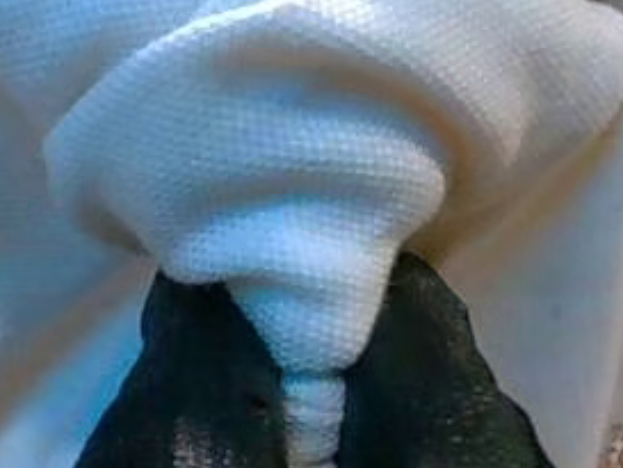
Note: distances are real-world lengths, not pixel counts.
The distance of the spot at column 281, row 444 from the spot at column 176, row 78 is about 1.1 inches.
From the lens, the spot at column 281, row 444 is about 2.5 inches away.
The spot at column 526, row 307 and the spot at column 149, row 108 differ in depth, and the closer of them is the spot at column 149, row 108.
Comparing the spot at column 617, row 238 with the spot at column 176, row 78, the nearer to the camera is the spot at column 176, row 78.
Looking through the camera, the spot at column 185, row 28 is about 2.6 inches away.
Taking depth into account, the spot at column 617, row 238 and the spot at column 526, row 307 are 0.5 inches apart.
